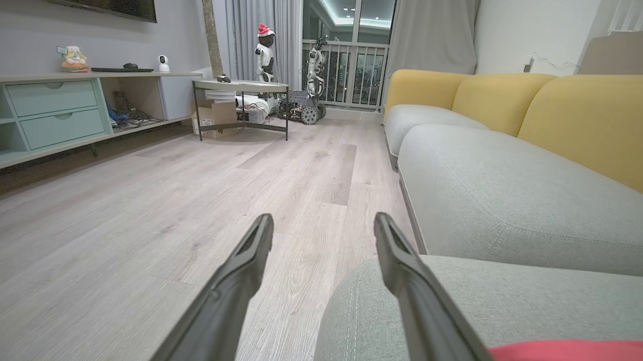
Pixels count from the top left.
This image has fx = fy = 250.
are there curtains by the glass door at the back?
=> yes, there are grey curtains hanging on both sides of it.
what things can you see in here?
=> there's a sofa, a low cabinet with drawers, a small table, some robots, curtains, part of a wall-mounted screen and something red in the bottom corner.
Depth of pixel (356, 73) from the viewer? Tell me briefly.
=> It's 11.7 ft away.
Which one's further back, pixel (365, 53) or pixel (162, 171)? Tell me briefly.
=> Pixel (365, 53) is further.
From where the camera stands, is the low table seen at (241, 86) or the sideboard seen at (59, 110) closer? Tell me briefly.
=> Pretty sure it's the sideboard.
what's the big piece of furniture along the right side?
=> it's a sofa with grey seats and yellow back cushions.
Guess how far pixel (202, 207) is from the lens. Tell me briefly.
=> Close to 3.6 ft.
